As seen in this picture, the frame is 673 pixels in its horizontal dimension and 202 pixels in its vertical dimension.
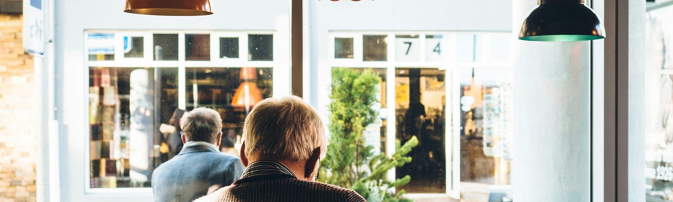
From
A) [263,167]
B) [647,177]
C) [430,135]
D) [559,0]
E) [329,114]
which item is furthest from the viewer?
[430,135]

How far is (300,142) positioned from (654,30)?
2.73 m

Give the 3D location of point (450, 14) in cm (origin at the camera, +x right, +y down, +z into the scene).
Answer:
(118, -89, 550)

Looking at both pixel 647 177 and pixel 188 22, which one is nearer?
pixel 647 177

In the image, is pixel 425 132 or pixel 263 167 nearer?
pixel 263 167

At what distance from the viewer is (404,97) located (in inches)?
217

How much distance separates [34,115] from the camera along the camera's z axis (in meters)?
5.23

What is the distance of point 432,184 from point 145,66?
3160 mm

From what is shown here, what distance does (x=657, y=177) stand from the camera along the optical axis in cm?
320

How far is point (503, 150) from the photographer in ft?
18.3

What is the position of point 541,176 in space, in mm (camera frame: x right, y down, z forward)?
(1415, 522, 3691)

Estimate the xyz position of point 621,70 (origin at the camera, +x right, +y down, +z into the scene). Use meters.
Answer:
(1.75, -0.19, 3.29)

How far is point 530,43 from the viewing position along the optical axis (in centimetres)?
366

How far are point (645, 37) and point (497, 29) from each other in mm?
2320

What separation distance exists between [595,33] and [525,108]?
1.70 metres

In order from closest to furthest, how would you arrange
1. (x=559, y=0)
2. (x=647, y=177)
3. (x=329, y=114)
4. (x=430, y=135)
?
1. (x=559, y=0)
2. (x=647, y=177)
3. (x=329, y=114)
4. (x=430, y=135)

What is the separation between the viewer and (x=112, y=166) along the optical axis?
5.46 meters

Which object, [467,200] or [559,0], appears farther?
[467,200]

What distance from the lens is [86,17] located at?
5.37m

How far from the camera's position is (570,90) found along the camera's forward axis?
142 inches

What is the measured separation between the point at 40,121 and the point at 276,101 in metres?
4.69

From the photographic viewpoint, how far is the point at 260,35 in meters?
5.41

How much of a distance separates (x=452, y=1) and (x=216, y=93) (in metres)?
2.59
